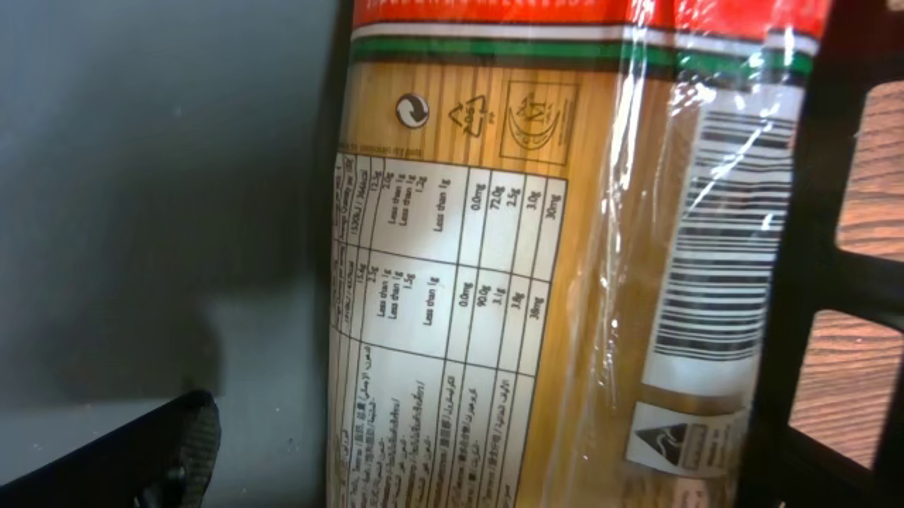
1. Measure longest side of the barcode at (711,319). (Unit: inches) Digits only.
1.4
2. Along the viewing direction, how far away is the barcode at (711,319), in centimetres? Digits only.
6.6
